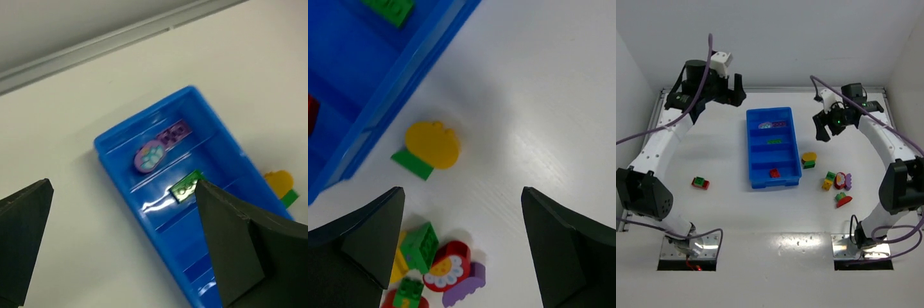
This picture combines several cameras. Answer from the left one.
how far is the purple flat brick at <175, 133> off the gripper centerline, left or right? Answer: Right by 3.3 in
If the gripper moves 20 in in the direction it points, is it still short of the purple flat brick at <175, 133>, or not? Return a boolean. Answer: False
